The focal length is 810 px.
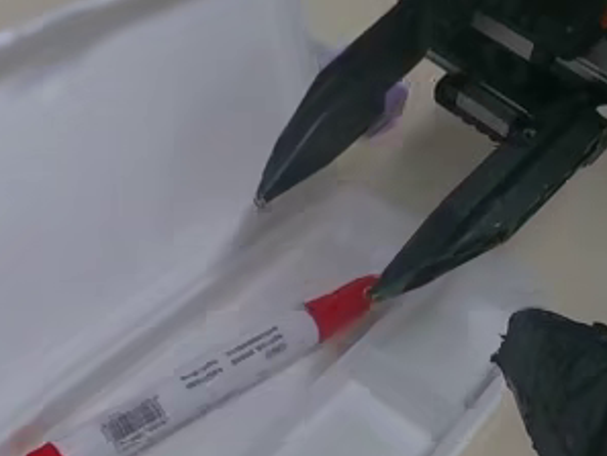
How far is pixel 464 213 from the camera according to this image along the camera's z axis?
8.88 inches

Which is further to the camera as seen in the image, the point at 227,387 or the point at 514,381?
the point at 227,387

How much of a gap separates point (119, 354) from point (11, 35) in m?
0.100

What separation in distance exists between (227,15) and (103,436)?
141mm

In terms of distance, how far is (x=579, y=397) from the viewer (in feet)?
0.298

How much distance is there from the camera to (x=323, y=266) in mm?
293

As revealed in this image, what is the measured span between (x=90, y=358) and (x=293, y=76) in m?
0.124

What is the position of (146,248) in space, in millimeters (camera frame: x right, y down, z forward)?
(-51, 7, 260)

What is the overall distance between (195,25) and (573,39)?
11.0 cm

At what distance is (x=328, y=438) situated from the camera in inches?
9.53

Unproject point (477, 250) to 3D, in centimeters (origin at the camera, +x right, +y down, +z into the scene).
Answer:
(4.6, 0.6, 22.7)

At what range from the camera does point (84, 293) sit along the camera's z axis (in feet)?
0.798

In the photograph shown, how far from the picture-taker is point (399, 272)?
230 millimetres

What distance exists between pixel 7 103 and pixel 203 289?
9.4 cm

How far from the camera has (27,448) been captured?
0.220 metres

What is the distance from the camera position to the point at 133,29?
0.792ft

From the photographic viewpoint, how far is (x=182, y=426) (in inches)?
9.24

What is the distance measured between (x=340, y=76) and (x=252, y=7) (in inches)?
1.70

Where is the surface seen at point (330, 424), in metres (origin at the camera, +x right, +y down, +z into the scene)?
(0.008, 0.060, 0.246)

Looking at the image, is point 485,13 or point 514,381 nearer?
point 514,381
